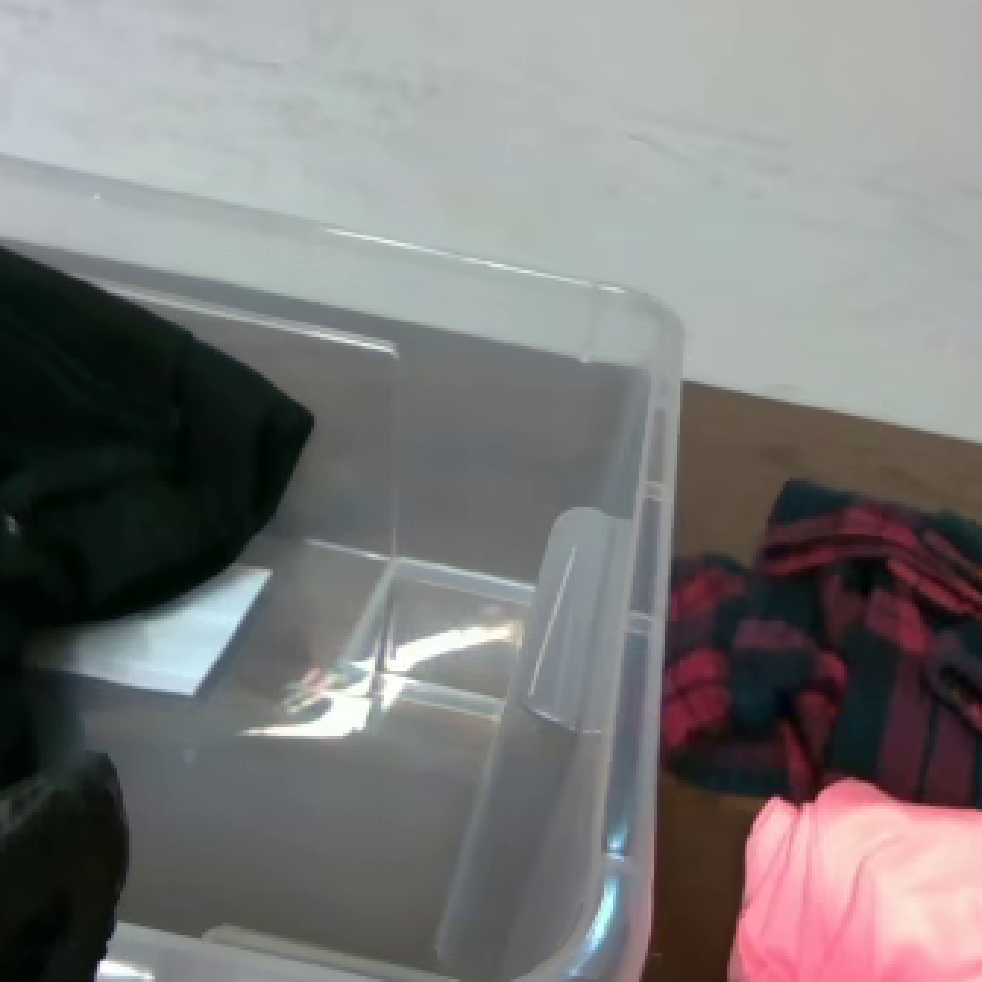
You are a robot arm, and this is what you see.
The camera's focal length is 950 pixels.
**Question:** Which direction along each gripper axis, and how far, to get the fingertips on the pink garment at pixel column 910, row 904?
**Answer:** Right: 83 mm, down: 131 mm, forward: 109 mm.

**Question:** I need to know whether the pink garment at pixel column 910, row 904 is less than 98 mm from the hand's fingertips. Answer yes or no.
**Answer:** No.

